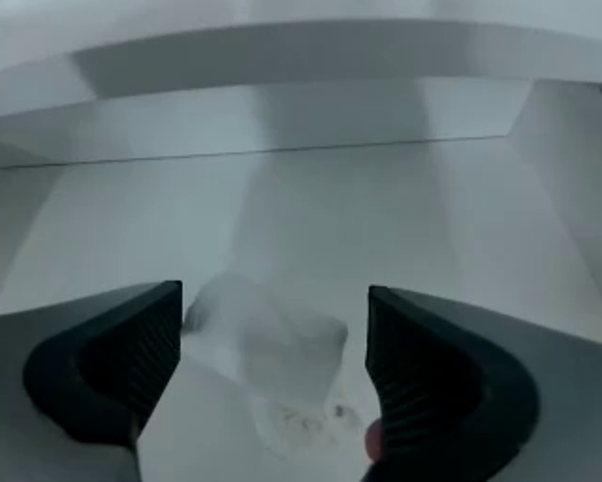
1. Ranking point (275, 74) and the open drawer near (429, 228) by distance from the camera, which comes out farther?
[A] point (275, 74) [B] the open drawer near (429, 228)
B
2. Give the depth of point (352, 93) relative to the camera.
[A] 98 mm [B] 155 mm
B
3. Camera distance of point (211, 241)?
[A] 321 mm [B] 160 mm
B
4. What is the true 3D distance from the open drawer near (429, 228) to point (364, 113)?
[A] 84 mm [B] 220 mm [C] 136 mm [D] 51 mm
A
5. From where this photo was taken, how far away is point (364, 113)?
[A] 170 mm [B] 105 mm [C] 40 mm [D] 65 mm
A
